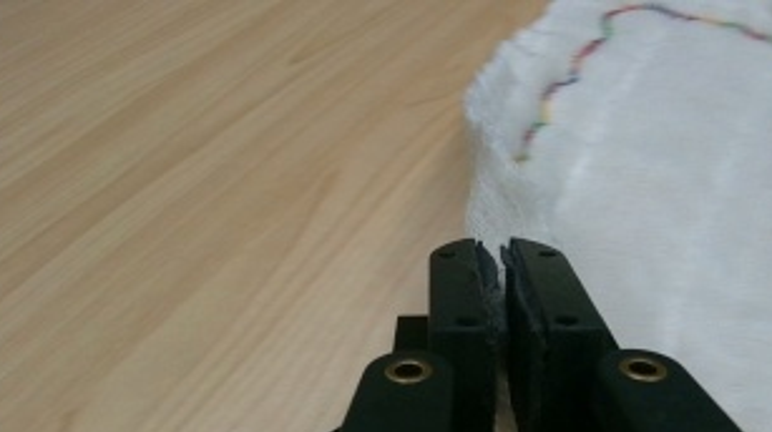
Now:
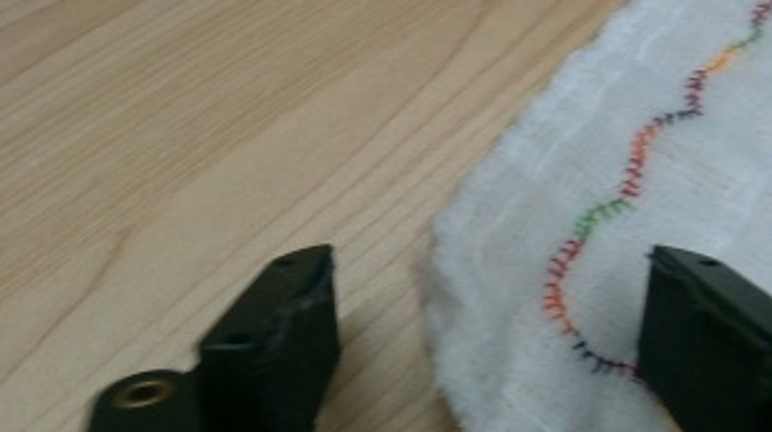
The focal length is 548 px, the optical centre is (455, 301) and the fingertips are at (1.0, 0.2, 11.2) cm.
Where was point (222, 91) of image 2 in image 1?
[134, 295]
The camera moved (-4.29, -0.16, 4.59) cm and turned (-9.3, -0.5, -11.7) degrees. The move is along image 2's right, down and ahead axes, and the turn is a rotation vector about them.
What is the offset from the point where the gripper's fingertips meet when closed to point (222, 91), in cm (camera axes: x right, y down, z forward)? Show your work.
Same point in image 1: (134, 295)
Lens distortion: small
With the camera's turn undone = (134, 295) rotated by (9.3, 0.5, 11.7) degrees = (150, 140)
Shift in x = 150 - 222 = -72 px
Pixels from centre = 150 - 455 = -305 px
Depth = (focal length * move right - pixels from centre * move ahead) / shift = (548 * (-4.29) - (-305) * 4.59) / (-72) = (-2350.92 - (-1399.95)) / (-72) = -950.97 / (-72) = 13.2 cm
Right of the camera = (x - centre x) * depth / focal length = (222 - 455) * 13.2 / 548 = -5.6 cm
Down from the camera = (y - centre y) * depth / focal length = (91 - 301) * 13.2 / 548 = -5.1 cm
Offset = (right, down, depth) - fingertips = (-5.6, -5.1, 13.2) - (1.0, 0.2, 11.2) = (-6.6, -5.3, 2.0) cm
Between the fingers? no
